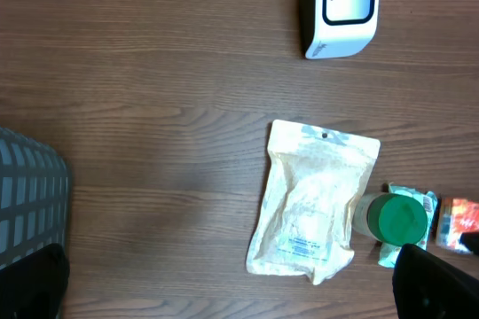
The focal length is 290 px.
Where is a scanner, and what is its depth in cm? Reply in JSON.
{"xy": [338, 25], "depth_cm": 38.5}
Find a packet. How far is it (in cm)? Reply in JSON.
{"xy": [460, 220], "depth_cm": 41.4}
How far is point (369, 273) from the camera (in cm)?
44.2
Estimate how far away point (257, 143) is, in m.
0.437
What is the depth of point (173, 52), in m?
0.434
